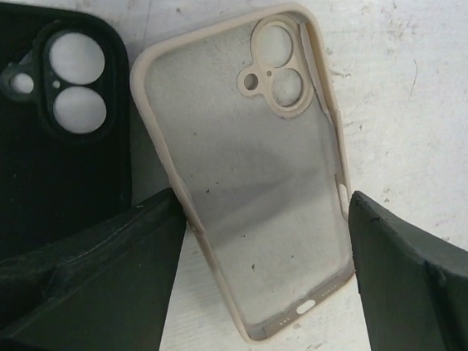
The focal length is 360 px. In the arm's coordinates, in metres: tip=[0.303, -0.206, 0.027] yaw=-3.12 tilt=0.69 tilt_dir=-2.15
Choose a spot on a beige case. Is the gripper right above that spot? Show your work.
Beige case: pixel (247, 137)
Going straight down, the gripper lands at: (250, 183)
Error right in the picture ≈ -0.002 m
Error up in the picture ≈ 0.022 m
Picture right, in the arm's axes = (cos(yaw), sin(yaw)) = (cos(-3.12), sin(-3.12)) = (-1.000, -0.022)
Picture up, in the arm's axes = (-sin(yaw), cos(yaw)) = (0.022, -1.000)
Move = error right × picture right + error up × picture up = -0.002 × (-1.000, -0.022) + 0.022 × (0.022, -1.000) = (0.002, -0.022) m
Goal = tip + move = (0.303, -0.206) + (0.002, -0.022) = (0.305, -0.228) m
Length of the move = √(0.002² + (-0.022)²) = 0.022 m
Lined up (within 0.02 m)? 0.022 ≥ 0.02, so no
